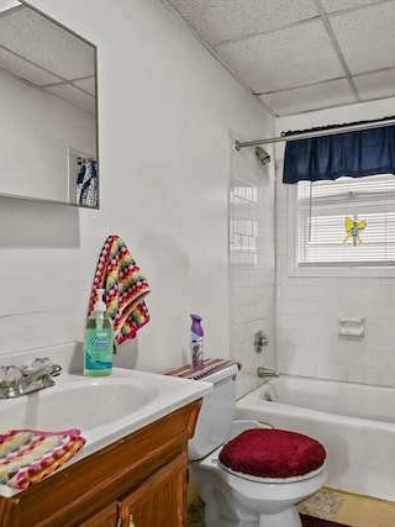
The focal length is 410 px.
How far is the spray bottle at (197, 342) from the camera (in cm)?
188.0
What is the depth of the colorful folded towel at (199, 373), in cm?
180.2
